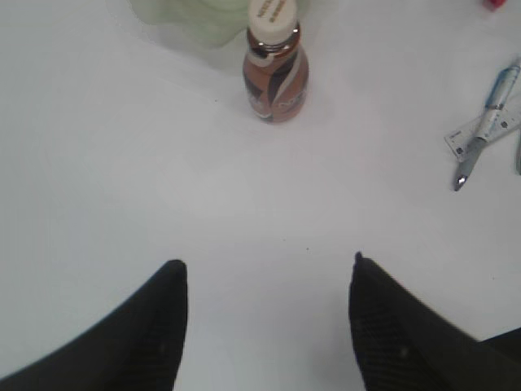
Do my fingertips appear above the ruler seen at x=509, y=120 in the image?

No.

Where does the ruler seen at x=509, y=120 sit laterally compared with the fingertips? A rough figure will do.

Maybe 23 cm to the right.

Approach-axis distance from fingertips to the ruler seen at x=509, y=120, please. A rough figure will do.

About 29 cm, forward only.

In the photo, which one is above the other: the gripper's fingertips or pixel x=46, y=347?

In the photo, the gripper's fingertips are above pixel x=46, y=347.

